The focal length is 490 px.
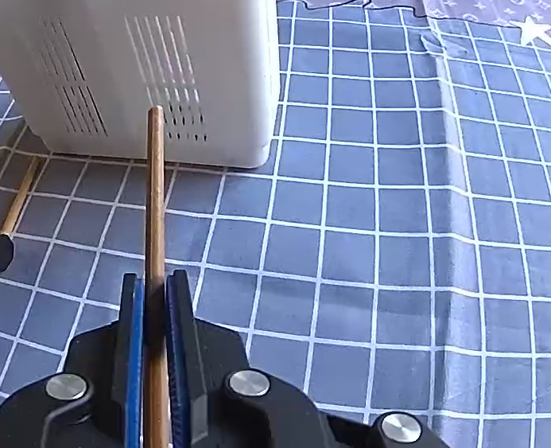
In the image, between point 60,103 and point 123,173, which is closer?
point 60,103

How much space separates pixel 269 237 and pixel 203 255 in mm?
32

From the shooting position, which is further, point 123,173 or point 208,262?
point 123,173

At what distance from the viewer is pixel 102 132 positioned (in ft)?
0.78

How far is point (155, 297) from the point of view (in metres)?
0.12

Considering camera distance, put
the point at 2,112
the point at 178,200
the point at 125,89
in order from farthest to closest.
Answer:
1. the point at 2,112
2. the point at 178,200
3. the point at 125,89

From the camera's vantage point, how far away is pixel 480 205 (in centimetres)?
23.7

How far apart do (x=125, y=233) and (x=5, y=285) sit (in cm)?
6.7

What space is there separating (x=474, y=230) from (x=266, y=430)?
186 millimetres

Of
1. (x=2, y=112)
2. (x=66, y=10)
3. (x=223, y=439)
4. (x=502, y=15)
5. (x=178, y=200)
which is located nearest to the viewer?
(x=223, y=439)

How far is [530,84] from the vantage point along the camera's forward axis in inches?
11.24

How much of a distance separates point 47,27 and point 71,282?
4.68 inches

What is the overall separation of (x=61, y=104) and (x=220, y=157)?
85 millimetres

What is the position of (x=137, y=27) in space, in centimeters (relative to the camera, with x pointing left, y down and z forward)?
(5.2, -7.8, 17.7)

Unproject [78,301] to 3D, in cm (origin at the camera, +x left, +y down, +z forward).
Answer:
(8.9, 3.8, 21.2)

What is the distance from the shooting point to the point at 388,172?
9.83 inches

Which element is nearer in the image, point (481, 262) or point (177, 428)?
point (177, 428)

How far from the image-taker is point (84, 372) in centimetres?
8.6

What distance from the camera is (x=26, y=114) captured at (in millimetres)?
234

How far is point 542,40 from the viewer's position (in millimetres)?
312

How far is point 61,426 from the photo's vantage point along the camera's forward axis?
7.3 centimetres

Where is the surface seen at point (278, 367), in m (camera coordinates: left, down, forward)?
(-0.003, 0.059, 0.197)

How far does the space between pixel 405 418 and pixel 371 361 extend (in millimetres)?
120
